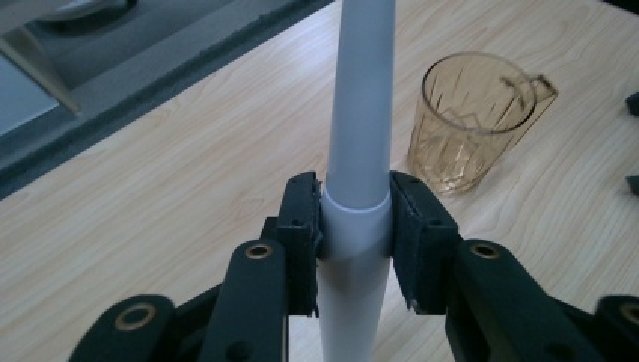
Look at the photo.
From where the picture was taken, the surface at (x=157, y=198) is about 327 millimetres away.
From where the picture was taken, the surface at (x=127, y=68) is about 1335 millimetres away.
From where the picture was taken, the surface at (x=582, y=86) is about 348 millimetres away.
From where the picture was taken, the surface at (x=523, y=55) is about 377 millimetres away.
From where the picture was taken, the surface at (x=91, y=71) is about 1347 millimetres away.
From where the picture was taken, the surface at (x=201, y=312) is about 65 millimetres away.
